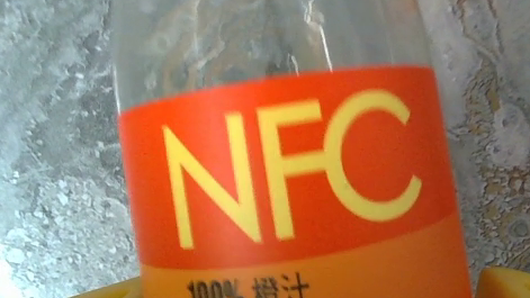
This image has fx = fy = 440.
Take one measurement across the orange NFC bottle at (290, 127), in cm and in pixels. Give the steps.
Actual size: about 4.7 cm
Opposite edges: (123, 153), (439, 105)
Apparent size = sqrt((439 - 123)^2 + (153 - 105)^2) = 320 px
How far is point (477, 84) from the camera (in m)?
0.119
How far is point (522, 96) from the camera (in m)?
0.120
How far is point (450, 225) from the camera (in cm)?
6.2
